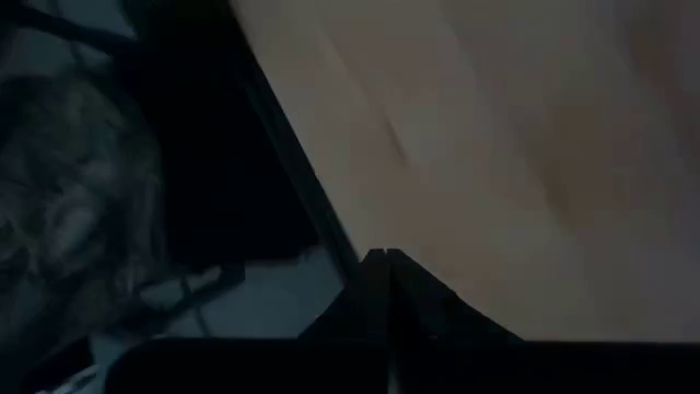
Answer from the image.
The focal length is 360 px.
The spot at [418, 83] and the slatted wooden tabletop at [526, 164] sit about 2.3 inches from each other.
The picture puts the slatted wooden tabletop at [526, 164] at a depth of 5.7 inches.
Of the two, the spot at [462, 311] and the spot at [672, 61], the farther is the spot at [672, 61].
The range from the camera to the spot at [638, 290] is 5.2 inches.
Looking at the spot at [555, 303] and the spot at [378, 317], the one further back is the spot at [555, 303].
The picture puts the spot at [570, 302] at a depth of 5.8 inches.
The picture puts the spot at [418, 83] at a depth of 6.4 inches.
